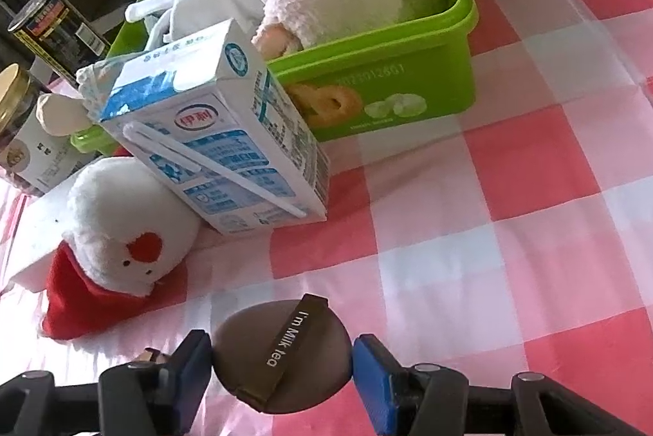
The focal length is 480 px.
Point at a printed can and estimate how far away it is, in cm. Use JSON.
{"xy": [49, 24], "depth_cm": 32.7}
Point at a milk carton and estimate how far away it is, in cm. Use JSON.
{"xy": [199, 109], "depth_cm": 18.0}
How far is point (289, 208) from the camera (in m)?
0.23
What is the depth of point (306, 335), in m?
0.13
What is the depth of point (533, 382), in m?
0.08
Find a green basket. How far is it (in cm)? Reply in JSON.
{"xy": [399, 62], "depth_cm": 20.9}
